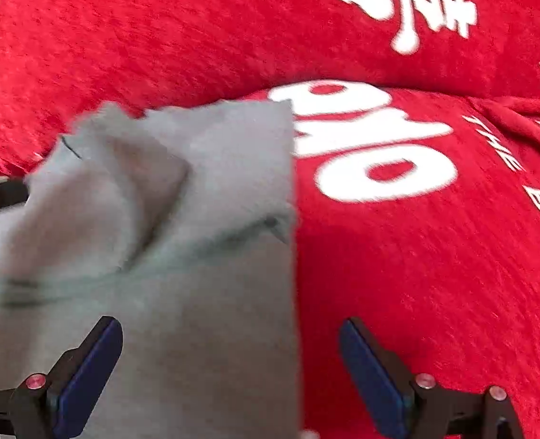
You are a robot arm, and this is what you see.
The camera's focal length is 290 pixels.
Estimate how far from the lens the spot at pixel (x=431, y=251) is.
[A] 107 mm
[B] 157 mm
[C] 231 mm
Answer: [B] 157 mm
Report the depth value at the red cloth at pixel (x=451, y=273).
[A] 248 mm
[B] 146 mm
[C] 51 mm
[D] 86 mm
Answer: [B] 146 mm
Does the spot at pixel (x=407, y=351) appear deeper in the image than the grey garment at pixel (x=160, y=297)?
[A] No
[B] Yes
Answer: [A] No
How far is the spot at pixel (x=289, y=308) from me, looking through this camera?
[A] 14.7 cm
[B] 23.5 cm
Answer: [A] 14.7 cm
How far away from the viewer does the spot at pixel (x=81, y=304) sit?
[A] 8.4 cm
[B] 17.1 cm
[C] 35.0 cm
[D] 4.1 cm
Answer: [B] 17.1 cm
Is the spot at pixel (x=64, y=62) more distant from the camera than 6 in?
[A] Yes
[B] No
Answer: [A] Yes
